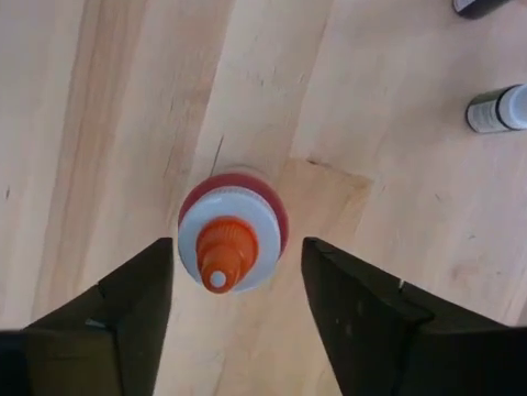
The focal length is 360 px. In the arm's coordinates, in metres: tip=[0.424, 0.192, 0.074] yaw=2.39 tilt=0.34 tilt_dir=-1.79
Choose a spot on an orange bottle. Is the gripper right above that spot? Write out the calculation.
Orange bottle: pixel (230, 242)
Going straight down, the gripper lands at: (245, 256)
Offset right in the image ≈ -0.002 m
Offset up in the image ≈ 0.009 m
Image right, in the arm's axes = (cos(yaw), sin(yaw)) = (cos(2.39), sin(2.39)) = (-0.731, 0.683)
Image up, in the arm's axes = (-sin(yaw), cos(yaw)) = (-0.683, -0.731)
Move = offset right × image right + offset up × image up = -0.002 × (-0.731, 0.683) + 0.009 × (-0.683, -0.731) = (-0.005, -0.008) m
Target = tip + move = (0.424, 0.192) + (-0.005, -0.008) = (0.419, 0.184) m
Length of the move = √((-0.005)² + (-0.008)²) = 0.009 m
Lined up (within 0.02 m)? 0.009 < 0.02, so yes
